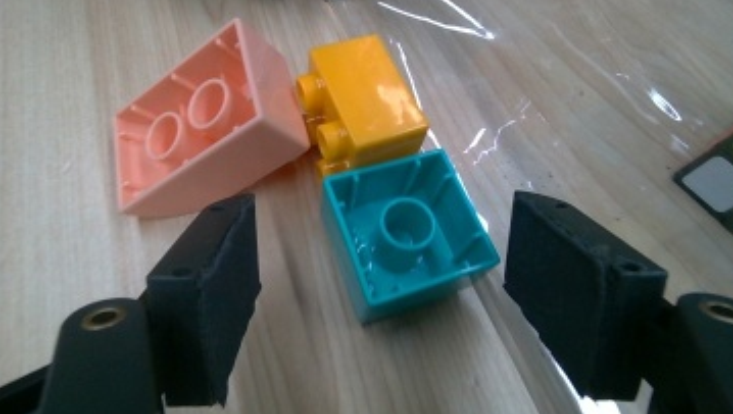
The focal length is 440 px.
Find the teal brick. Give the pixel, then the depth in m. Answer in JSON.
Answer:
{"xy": [407, 231], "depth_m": 0.111}

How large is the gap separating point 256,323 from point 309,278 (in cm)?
1.7

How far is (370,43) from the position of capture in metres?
0.112

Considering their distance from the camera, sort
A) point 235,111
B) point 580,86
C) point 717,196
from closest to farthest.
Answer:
point 235,111, point 717,196, point 580,86

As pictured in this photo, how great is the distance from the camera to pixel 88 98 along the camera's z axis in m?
0.130

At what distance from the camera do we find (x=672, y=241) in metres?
0.136

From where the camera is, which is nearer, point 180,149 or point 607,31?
point 180,149

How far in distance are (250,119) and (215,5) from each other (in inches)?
3.10

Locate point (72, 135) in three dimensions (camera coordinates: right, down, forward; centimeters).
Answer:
(-8.6, -2.1, 12.4)

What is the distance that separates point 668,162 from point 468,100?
68 millimetres

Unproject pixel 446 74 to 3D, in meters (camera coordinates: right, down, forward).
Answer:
(0.027, -0.046, 0.153)

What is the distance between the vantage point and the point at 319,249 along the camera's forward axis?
0.120 meters

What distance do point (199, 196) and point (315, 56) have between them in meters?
0.047

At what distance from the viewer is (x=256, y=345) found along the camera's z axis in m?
0.107

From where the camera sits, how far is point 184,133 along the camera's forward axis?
10.7cm

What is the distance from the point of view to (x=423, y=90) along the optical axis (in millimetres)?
148

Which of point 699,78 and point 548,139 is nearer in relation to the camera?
point 548,139

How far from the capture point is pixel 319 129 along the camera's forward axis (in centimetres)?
10.5
